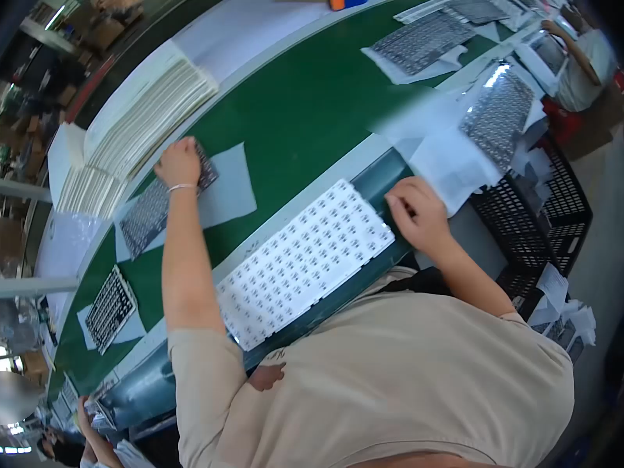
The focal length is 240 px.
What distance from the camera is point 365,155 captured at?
0.385 metres

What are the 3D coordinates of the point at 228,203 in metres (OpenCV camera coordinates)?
(-0.148, -0.055, 0.408)

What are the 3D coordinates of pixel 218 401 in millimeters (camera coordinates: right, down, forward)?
(-95, 175, 190)

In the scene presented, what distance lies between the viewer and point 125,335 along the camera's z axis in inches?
17.36

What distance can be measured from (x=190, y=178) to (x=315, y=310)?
1.090ft

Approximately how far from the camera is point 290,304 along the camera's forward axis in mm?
365

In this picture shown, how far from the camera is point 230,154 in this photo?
42.0cm

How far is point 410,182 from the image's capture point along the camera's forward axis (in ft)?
1.050

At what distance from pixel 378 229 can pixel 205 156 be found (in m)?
0.362

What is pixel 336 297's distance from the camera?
37.7 cm

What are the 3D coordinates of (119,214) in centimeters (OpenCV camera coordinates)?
(-49.6, -5.4, 46.8)

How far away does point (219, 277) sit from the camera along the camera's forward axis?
1.303ft

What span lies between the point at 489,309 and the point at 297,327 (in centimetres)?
34.3

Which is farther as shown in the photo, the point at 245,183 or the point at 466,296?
the point at 245,183

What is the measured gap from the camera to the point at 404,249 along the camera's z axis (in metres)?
0.363

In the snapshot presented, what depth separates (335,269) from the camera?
14.13 inches

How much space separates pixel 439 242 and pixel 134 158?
2.063 ft

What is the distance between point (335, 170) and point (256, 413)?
363 mm

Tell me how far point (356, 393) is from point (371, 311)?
0.137 m
